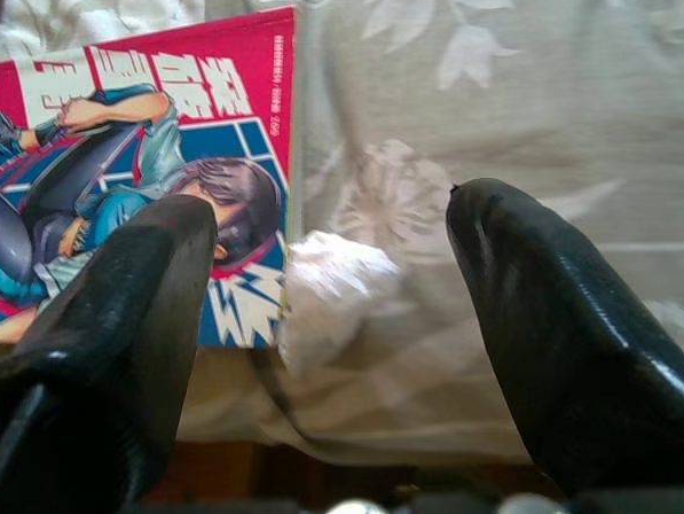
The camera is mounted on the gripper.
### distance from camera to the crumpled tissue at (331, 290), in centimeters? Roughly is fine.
18 cm.

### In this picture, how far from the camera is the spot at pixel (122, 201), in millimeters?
209 mm.

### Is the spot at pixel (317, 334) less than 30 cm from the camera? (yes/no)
Yes.

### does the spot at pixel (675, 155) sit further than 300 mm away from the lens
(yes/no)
No.

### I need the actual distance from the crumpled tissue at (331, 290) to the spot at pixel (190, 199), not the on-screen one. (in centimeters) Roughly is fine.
10 cm.

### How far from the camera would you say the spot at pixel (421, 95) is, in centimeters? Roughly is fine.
20 cm.

